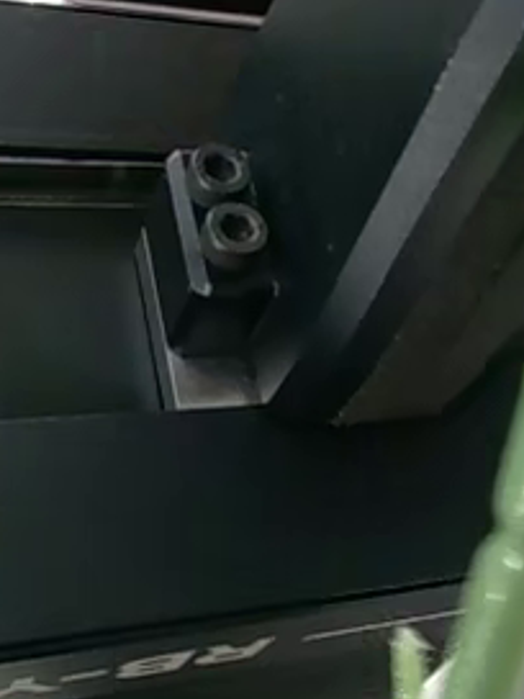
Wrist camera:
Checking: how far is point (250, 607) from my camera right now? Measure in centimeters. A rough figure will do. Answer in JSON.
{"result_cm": 8}
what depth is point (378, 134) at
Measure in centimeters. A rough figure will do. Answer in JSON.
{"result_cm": 7}
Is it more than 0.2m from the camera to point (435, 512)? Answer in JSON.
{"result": false}
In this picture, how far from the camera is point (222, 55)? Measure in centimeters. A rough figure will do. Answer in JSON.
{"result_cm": 12}
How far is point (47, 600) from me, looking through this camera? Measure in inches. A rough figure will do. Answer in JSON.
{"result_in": 3}
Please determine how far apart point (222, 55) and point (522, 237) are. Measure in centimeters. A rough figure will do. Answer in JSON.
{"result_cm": 5}
